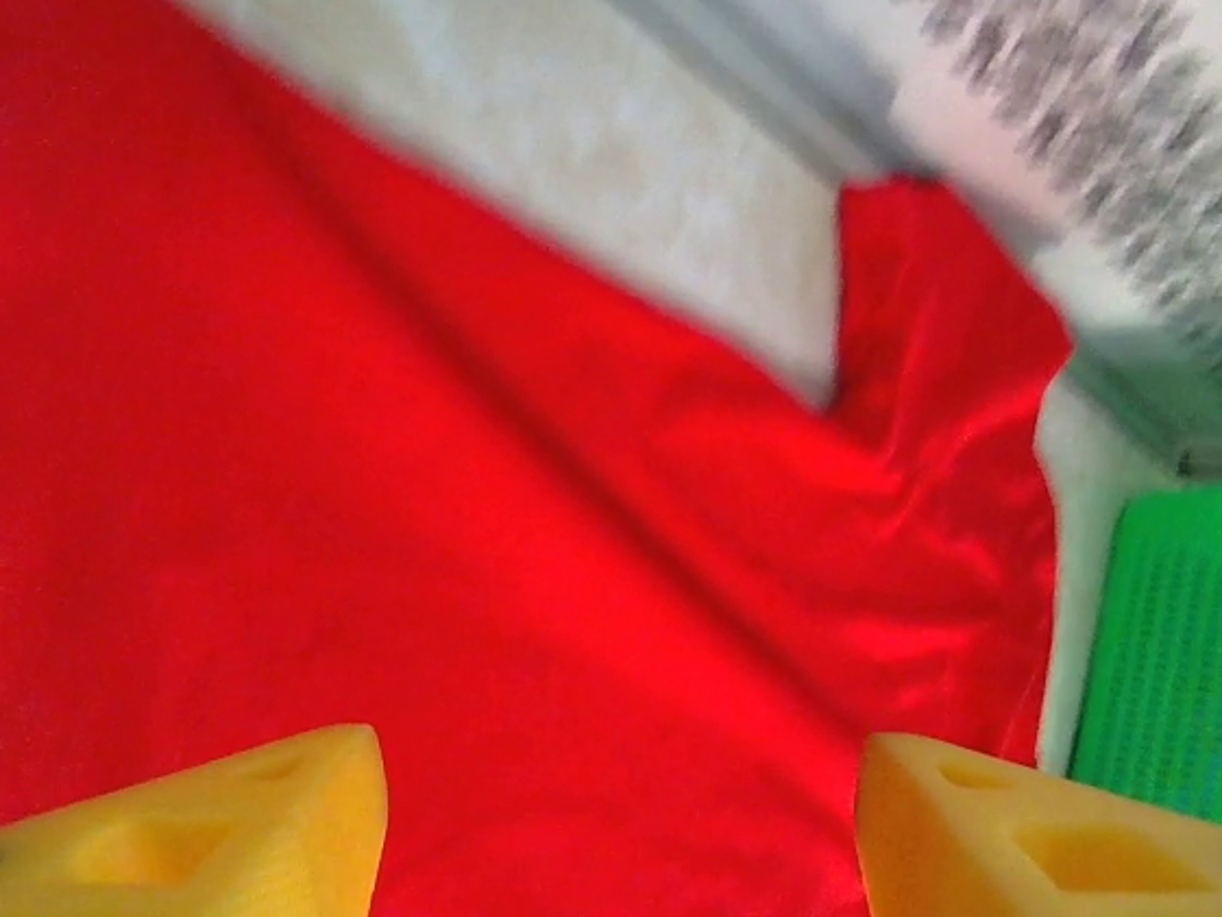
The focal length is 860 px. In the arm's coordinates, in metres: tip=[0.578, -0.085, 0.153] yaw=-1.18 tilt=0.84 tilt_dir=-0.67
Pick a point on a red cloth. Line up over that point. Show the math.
Red cloth: pixel (301, 447)
Going straight down, the gripper lands at: (212, 582)
Error right in the picture ≈ 0.022 m
Error up in the picture ≈ 0.029 m
Picture right, in the arm's axes = (cos(yaw), sin(yaw)) = (cos(-1.18), sin(-1.18)) = (0.381, -0.925)
Picture up, in the arm's axes = (-sin(yaw), cos(yaw)) = (0.925, 0.381)
Move = error right * picture right + error up * picture up = 0.022 * (0.381, -0.925) + 0.029 * (0.925, 0.381) = (0.035, -0.009) m
Target = tip + move = (0.578, -0.085) + (0.035, -0.009) = (0.613, -0.094) m
Distance to move = sqrt(0.035^2 + (-0.009)^2) = 0.036 m
Already lined up (within 0.02 m)? 0.036 >= 0.02, so no
